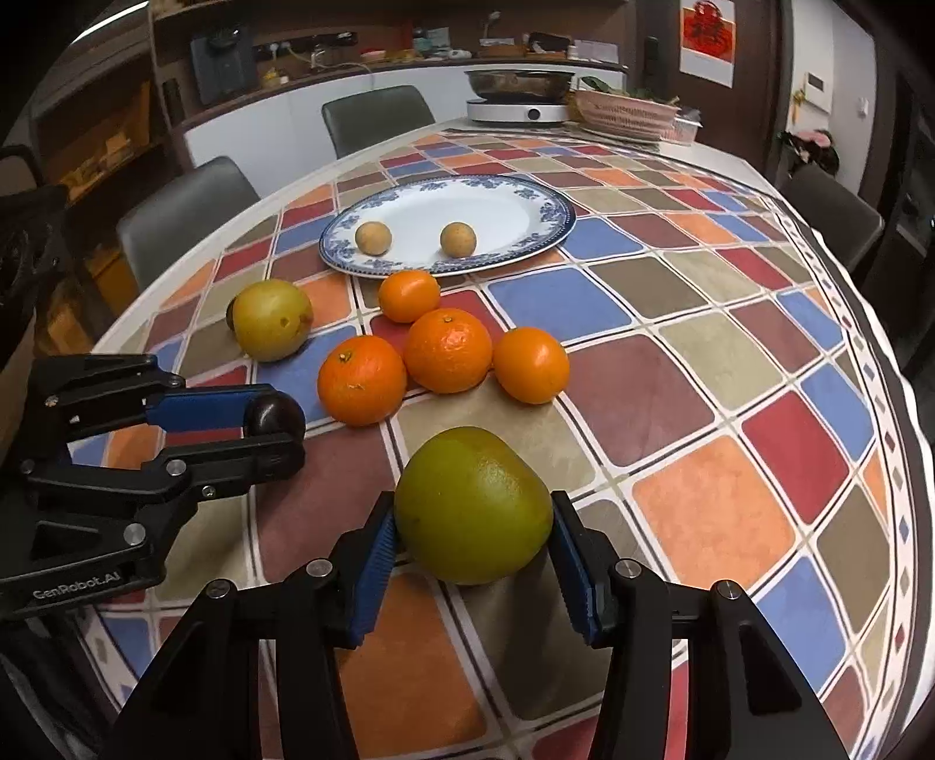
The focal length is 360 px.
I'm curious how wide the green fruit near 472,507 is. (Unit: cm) Around 4.6 centimetres, I'd say.
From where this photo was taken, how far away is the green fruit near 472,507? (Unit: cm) Its depth is about 9.0 centimetres.
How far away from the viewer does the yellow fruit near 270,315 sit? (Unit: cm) I'd say 16.3 centimetres.
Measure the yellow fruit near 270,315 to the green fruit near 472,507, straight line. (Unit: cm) Around 14.8 centimetres, point to point.
